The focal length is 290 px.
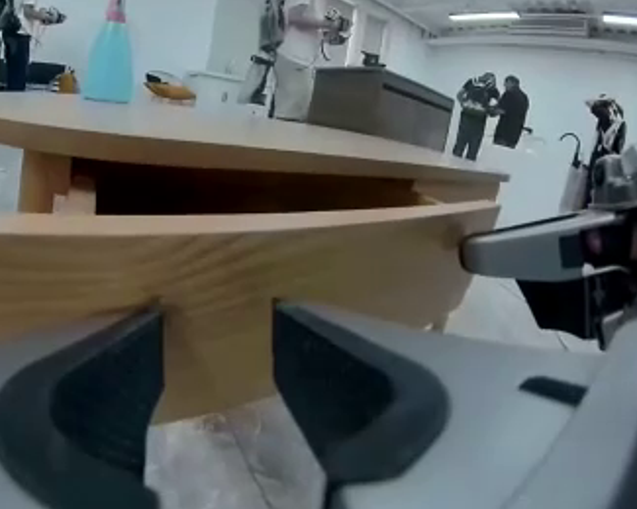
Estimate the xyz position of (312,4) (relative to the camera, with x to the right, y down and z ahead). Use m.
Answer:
(0.077, -1.548, 1.487)

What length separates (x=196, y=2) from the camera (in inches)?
94.70

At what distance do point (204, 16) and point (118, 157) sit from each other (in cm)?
382.1

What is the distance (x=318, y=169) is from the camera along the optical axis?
0.207m

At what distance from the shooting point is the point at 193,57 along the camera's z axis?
8.930 feet

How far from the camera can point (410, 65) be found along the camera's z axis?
500.5 centimetres

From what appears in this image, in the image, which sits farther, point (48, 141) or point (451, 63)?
point (451, 63)

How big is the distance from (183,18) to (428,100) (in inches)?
115.59

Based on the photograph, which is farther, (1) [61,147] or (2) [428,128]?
(2) [428,128]

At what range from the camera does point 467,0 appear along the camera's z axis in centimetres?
343.0

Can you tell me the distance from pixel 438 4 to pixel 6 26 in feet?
18.425

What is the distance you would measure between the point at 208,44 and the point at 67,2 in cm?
175.1

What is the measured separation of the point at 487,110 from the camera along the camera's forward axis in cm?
357.6

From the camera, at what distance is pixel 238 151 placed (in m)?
0.160

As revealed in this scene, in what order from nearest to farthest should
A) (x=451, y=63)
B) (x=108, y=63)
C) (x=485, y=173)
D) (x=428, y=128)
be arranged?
(x=108, y=63) < (x=485, y=173) < (x=428, y=128) < (x=451, y=63)

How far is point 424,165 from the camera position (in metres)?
0.295

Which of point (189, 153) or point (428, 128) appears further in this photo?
point (428, 128)

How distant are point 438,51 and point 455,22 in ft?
2.334

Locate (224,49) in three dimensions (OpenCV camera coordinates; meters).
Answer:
(-1.038, -2.517, 2.946)

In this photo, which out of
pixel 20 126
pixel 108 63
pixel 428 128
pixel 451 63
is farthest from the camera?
pixel 451 63

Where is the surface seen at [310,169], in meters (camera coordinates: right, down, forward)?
(-0.004, -0.058, 0.202)

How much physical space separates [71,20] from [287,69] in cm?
251.4

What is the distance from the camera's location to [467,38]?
4.496 metres
